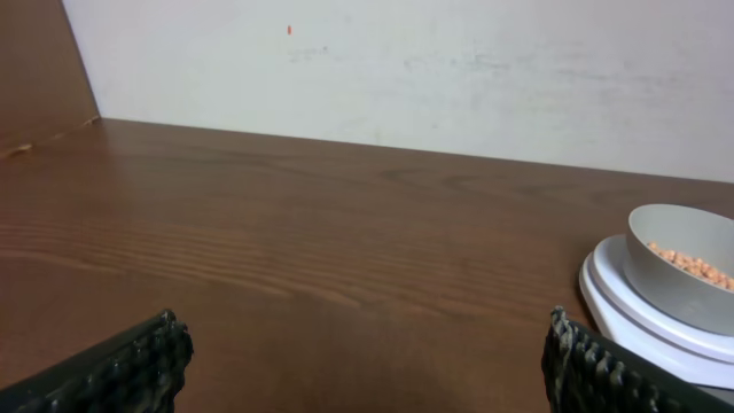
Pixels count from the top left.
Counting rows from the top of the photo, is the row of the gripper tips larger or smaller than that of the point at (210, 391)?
The row number is smaller for the gripper tips.
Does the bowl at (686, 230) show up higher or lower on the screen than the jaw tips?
In the camera image, the bowl at (686, 230) appears higher than the jaw tips.
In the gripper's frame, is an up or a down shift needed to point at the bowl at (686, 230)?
To aim directly at the bowl at (686, 230), the end effector must shift, in its own frame, down.
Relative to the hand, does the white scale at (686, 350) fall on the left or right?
Relative to the gripper, the white scale at (686, 350) is on the right.
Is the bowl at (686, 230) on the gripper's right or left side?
To grasp the bowl at (686, 230), the jaws have to slide right.
